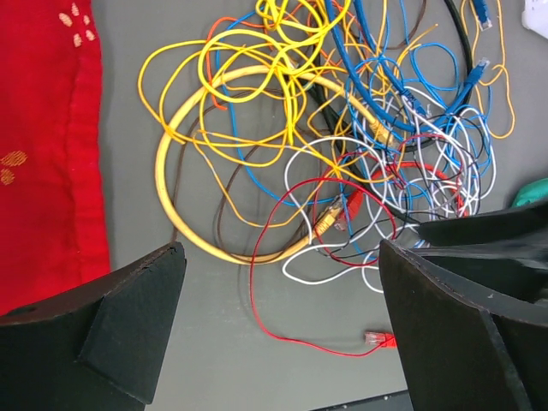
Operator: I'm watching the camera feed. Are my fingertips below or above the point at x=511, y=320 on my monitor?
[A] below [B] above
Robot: [B] above
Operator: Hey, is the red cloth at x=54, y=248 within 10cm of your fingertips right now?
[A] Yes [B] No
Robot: [B] No
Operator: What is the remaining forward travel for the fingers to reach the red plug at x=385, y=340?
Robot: 3.1cm
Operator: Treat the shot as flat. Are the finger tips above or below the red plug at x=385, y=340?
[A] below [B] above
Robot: [B] above
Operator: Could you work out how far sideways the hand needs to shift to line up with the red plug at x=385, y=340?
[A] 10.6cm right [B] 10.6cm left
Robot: [A] 10.6cm right
